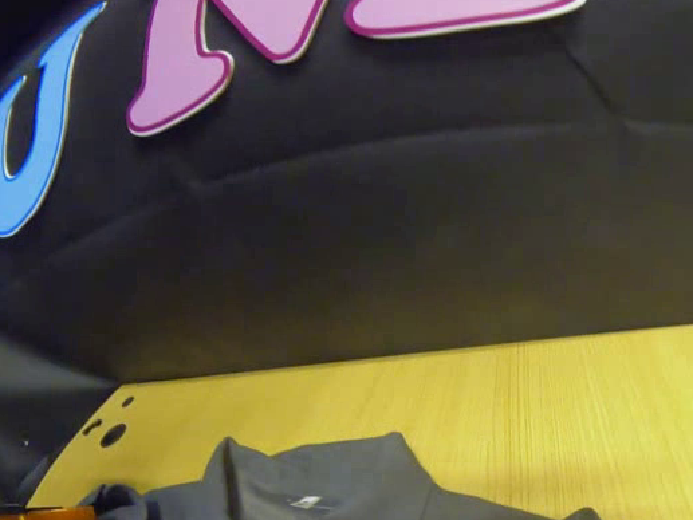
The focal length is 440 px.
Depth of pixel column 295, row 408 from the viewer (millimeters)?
It's roughly 436 mm from the lens.
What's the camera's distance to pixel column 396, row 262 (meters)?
About 0.378 m.
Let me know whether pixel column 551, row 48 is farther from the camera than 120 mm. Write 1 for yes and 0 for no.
1
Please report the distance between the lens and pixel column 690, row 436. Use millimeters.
Somewhere near 205 mm.
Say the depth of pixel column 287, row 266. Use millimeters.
Approximately 411 mm.
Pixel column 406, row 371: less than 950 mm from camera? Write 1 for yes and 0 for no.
1
